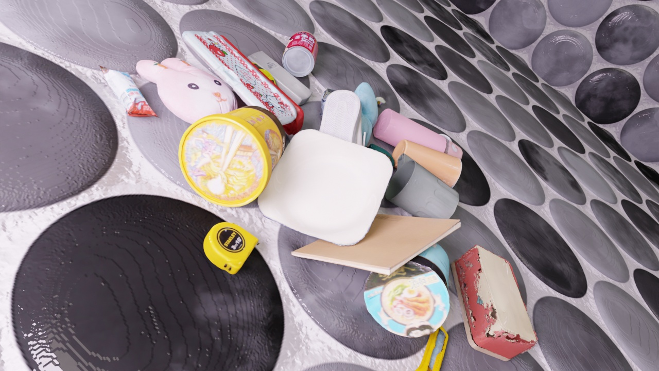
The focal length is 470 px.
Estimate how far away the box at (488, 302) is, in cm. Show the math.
Opposite edges: (469, 249), (509, 360)
Real size ~ 18.6 cm
Size in pixels = sqrt((509 - 469)**2 + (360 - 249)**2) = 118 px
Distance from the camera = focal length * real size / size in pixels = 470 * 18.6 / 118 = 74.1 cm
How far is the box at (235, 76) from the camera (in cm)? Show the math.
Opposite edges: (190, 30), (298, 132)
Real size ~ 23.4 cm
Size in pixels = sqrt((298 - 190)**2 + (132 - 30)**2) = 149 px
Distance from the camera = focal length * real size / size in pixels = 470 * 23.4 / 149 = 73.8 cm
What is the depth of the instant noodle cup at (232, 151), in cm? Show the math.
Opposite edges: (178, 148), (284, 148)
Real size ~ 14.1 cm
Size in pixels = 284 - 178 = 106 px
Distance from the camera = focal length * real size / size in pixels = 470 * 14.1 / 106 = 62.5 cm
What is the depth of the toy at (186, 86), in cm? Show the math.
Opposite edges: (136, 64), (237, 107)
Real size ~ 16.4 cm
Size in pixels = sqrt((237 - 136)**2 + (107 - 64)**2) = 110 px
Distance from the camera = focal length * real size / size in pixels = 470 * 16.4 / 110 = 70.1 cm
